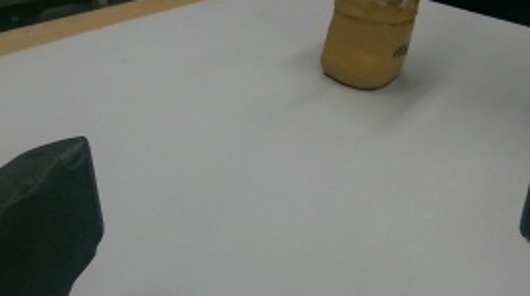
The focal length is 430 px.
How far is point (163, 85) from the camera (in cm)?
36.0
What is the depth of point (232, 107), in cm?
34.4
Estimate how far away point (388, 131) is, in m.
0.34
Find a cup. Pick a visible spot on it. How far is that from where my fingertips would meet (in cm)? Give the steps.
Where the fingertips would meet: at (319, 175), depth ≈ 11.2 cm
Cup: at (368, 32), depth ≈ 35.3 cm
Ahead = object depth - fingertip depth = 35.3 - 11.2 = 24.1 cm
Right of the fingertips ≈ 6.2 cm
Down from the fingertips ≈ -11.4 cm
Distance = sqrt(ahead^2 + right^2 + down^2) = sqrt(24.1^2 + 6.2^2 + (-11.4)^2) = 27.4 cm
